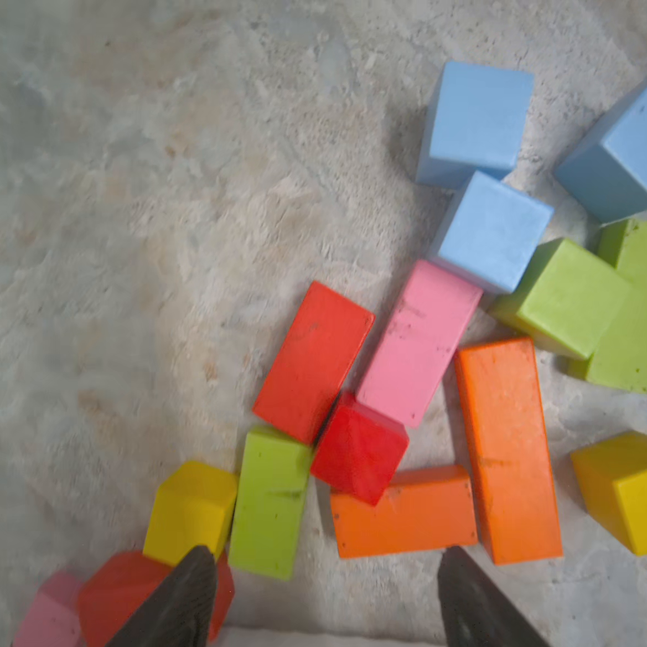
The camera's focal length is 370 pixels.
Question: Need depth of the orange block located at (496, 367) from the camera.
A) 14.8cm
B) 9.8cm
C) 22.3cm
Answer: A)

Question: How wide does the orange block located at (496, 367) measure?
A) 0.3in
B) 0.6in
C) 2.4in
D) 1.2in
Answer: D)

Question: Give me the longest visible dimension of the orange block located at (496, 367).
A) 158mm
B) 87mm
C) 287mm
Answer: B)

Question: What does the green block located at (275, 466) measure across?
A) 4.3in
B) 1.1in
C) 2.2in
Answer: B)

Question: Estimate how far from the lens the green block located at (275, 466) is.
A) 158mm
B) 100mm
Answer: A)

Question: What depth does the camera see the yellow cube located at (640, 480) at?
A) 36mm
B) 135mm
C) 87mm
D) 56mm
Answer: B)

